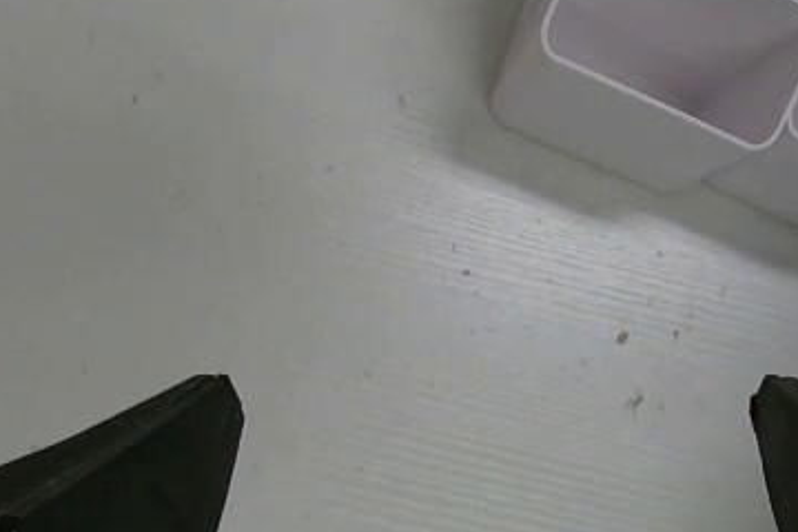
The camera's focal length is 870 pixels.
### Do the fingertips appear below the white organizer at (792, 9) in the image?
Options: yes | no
yes

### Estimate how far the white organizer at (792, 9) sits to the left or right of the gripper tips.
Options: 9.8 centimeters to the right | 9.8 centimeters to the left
9.8 centimeters to the right

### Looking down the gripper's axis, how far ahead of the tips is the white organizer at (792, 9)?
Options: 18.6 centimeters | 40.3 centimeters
18.6 centimeters

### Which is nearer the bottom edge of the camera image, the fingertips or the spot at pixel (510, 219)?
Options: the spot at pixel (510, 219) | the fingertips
the fingertips

